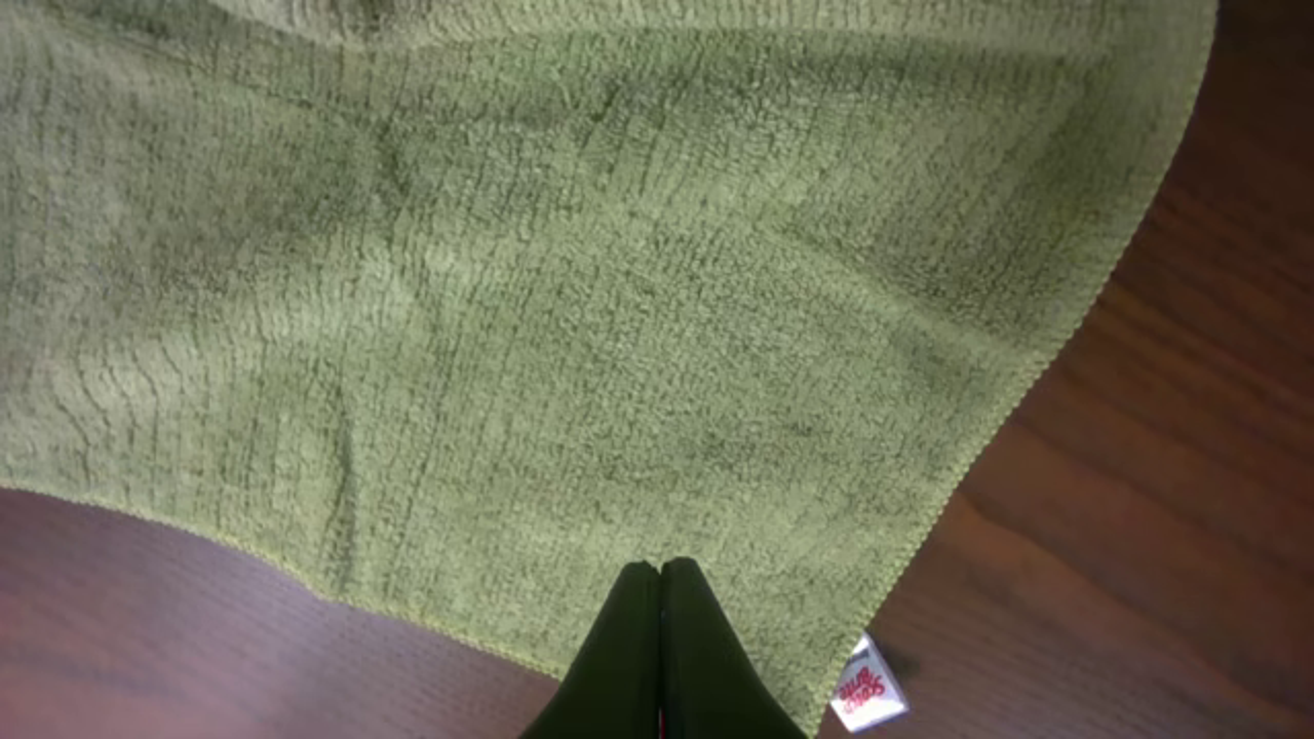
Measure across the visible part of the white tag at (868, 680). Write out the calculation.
Real size ≈ 1.9 cm
Opposite edges: (833, 699), (888, 671)
Size in the image = √((888 − 833)² + (699 − 671)²) = 62 px
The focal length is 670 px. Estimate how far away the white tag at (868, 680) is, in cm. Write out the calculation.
Distance = focal length × real size ÷ size in the image = 670 × 1.9 ÷ 62 = 20.5 cm
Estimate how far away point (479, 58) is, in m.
0.160
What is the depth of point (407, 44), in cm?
16.0
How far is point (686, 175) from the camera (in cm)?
16.4
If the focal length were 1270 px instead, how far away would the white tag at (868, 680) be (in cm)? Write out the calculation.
Distance = focal length × real size ÷ size in the image = 1270 × 1.9 ÷ 62 = 38.9 cm
